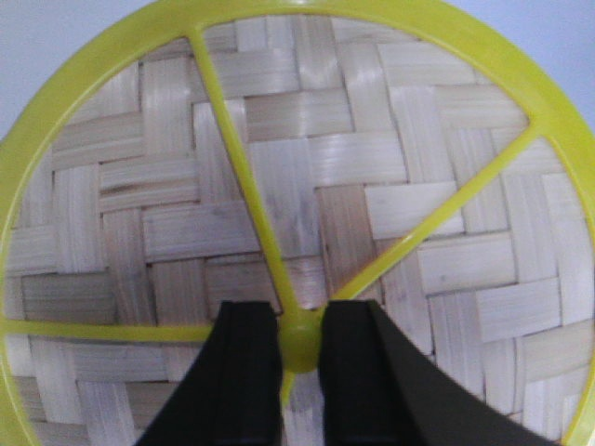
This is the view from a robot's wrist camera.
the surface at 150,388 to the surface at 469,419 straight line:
9 cm.
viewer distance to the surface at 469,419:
7 cm.
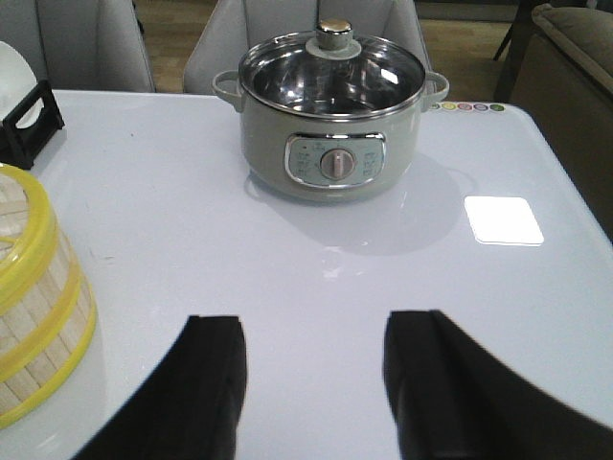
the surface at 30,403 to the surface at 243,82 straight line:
39 cm.
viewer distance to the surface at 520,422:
7 cm.
